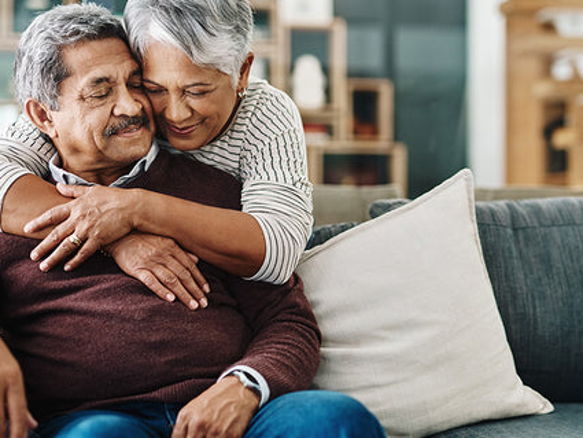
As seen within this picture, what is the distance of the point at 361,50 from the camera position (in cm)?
529

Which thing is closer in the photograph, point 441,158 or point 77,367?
point 77,367

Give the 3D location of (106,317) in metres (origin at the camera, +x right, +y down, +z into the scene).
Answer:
(-0.31, 0.16, 1.20)

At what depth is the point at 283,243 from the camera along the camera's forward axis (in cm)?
126

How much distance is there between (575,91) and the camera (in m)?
5.08

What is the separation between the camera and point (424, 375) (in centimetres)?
138

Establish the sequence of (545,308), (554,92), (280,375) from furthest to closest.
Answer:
1. (554,92)
2. (545,308)
3. (280,375)

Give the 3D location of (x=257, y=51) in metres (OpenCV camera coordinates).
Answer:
(-0.23, -1.12, 4.88)

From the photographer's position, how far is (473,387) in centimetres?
138

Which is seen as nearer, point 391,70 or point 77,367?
point 77,367

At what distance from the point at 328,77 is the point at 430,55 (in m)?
0.83

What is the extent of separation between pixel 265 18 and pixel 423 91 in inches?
50.4

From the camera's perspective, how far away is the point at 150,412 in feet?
3.89

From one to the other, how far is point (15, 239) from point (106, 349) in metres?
0.26

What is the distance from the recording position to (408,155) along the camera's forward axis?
5329 mm

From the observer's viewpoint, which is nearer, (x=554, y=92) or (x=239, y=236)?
(x=239, y=236)

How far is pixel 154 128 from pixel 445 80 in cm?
438

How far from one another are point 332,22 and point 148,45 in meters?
3.92

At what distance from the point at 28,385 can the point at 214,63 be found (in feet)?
2.11

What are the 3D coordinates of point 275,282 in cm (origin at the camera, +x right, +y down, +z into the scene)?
(-3, 11, 132)

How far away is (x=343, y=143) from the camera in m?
5.07

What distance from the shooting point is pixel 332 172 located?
17.1 ft

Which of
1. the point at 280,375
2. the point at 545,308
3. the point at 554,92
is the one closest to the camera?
the point at 280,375
